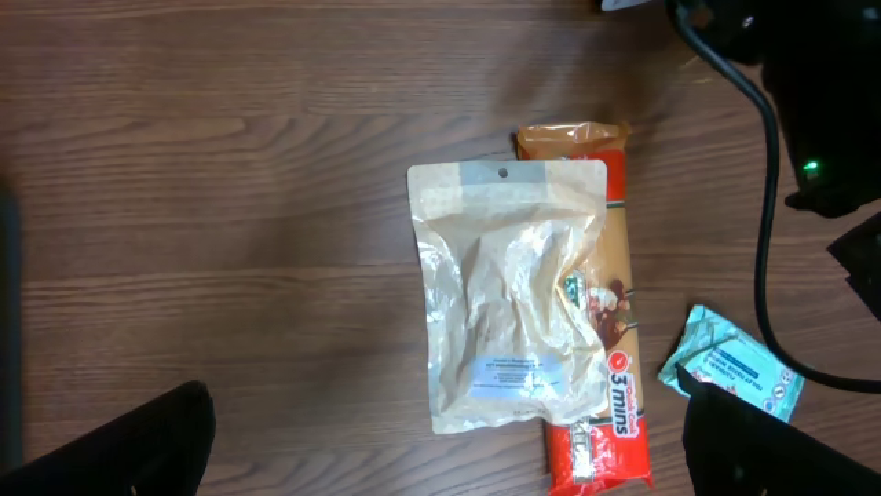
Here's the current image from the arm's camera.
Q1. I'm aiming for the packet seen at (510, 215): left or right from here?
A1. right

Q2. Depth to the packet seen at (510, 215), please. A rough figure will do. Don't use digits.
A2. thirty-five centimetres

